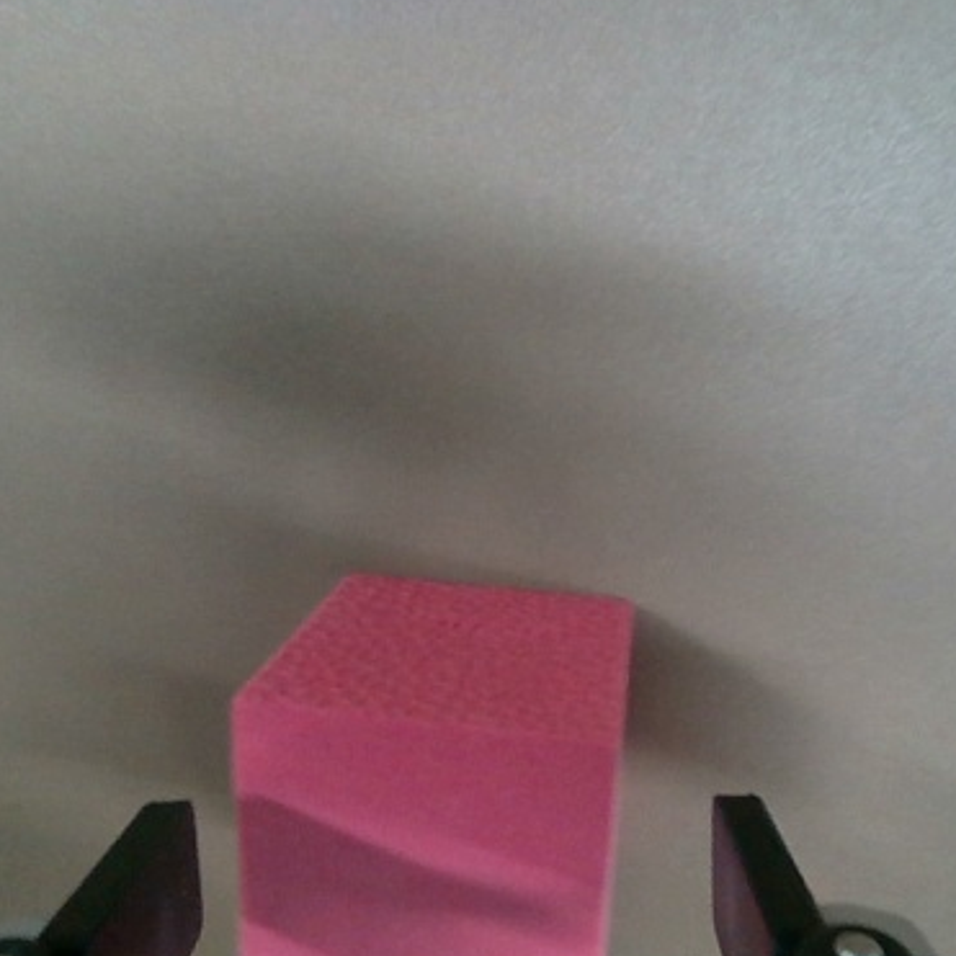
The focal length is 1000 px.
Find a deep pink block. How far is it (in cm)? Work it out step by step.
Location: (431, 735)
Endpoints: (238, 805), (613, 835)
Size in pixels = sqrt((613 - 238)^2 + (835 - 805)^2) = 376 px
Real size ≈ 5.6 cm
Distance = focal length * real size / size in pixels = 1000 * 5.6 / 376 = 14.9 cm
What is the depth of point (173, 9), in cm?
18.5
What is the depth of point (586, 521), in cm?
19.4
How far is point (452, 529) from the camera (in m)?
0.197
